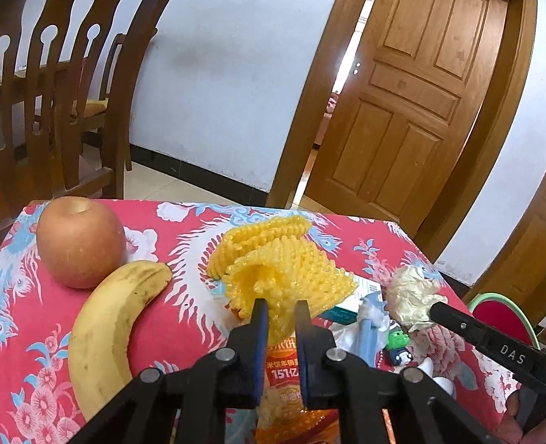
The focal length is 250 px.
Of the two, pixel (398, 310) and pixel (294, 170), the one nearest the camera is pixel (398, 310).
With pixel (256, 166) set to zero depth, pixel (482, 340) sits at -1.19 metres.
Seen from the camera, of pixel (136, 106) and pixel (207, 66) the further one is pixel (136, 106).
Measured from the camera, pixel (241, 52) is 1.03 metres away.
